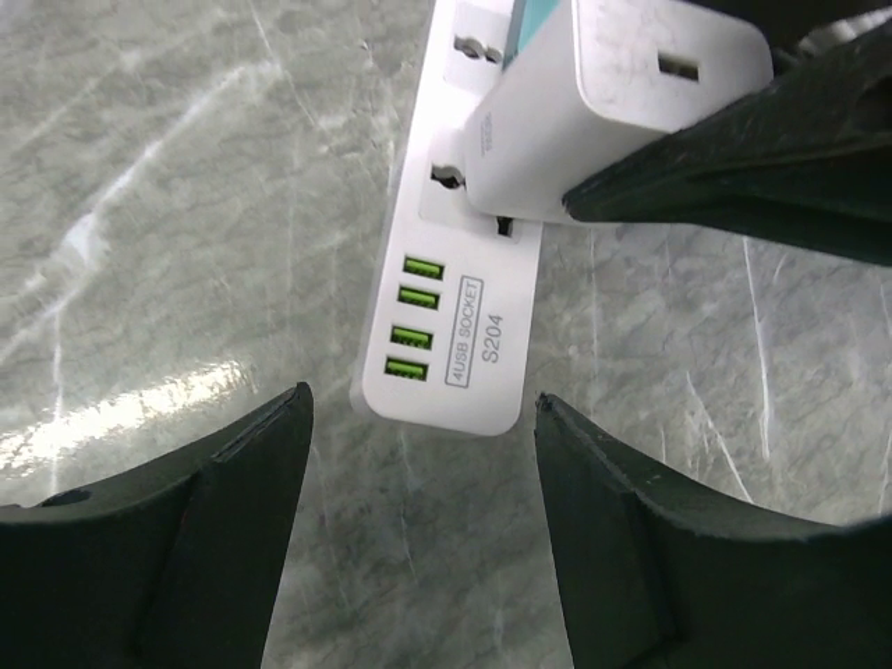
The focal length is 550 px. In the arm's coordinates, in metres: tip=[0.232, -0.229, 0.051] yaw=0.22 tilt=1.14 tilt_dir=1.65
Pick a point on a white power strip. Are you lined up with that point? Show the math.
White power strip: at (441, 363)
Spot straight below the gripper: (415, 406)
Offset right in the image: about 0.007 m
Offset up in the image: about 0.013 m
Image right, in the arm's axes = (cos(yaw), sin(yaw)) = (cos(0.22), sin(0.22)) = (0.976, 0.218)
Image up, in the arm's axes = (-sin(yaw), cos(yaw)) = (-0.218, 0.976)
Move = offset right * image right + offset up * image up = 0.007 * (0.976, 0.218) + 0.013 * (-0.218, 0.976) = (0.004, 0.014) m
Target = tip + move = (0.232, -0.229) + (0.004, 0.014) = (0.236, -0.215) m
Distance to move = sqrt(0.004^2 + 0.014^2) = 0.015 m
Lined up (within 0.02 m)? 0.015 < 0.02, so yes
